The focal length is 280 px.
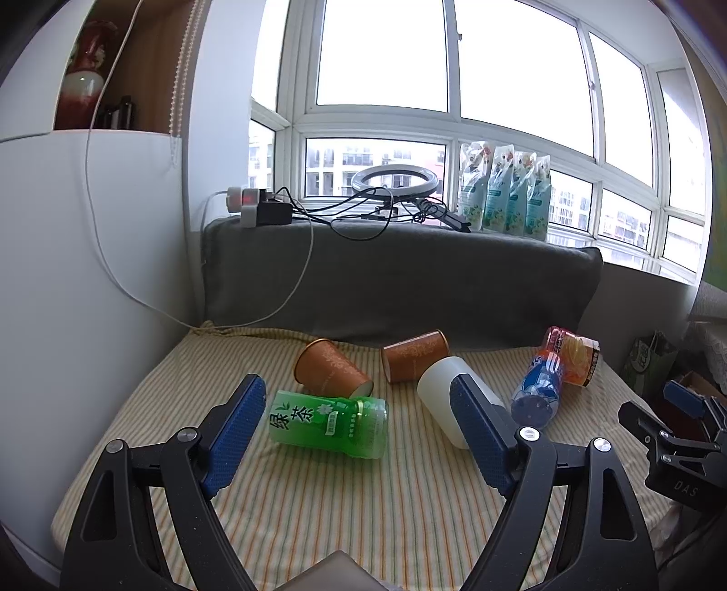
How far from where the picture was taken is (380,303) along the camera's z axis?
0.494m

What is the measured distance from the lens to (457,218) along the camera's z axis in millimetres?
498

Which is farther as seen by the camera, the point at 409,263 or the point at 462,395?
the point at 409,263

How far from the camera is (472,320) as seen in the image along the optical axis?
50.0 cm

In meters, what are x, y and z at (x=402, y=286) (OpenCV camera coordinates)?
(0.076, -0.027, 0.483)

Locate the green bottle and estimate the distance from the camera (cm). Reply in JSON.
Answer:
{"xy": [328, 424], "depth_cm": 24.7}

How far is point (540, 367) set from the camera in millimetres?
316

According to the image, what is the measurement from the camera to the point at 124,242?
316mm

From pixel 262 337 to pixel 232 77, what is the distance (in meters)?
0.650

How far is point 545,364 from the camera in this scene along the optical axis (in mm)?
318

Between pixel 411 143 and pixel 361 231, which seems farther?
pixel 411 143

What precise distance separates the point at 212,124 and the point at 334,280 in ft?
1.525

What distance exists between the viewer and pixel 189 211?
0.469 meters

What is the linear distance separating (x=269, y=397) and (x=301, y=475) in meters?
0.131

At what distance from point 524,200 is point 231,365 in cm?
73.0

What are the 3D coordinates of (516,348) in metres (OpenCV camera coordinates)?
(0.295, 0.086, 0.458)

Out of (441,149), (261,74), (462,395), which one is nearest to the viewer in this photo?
(462,395)

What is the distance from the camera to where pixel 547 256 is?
44.9cm
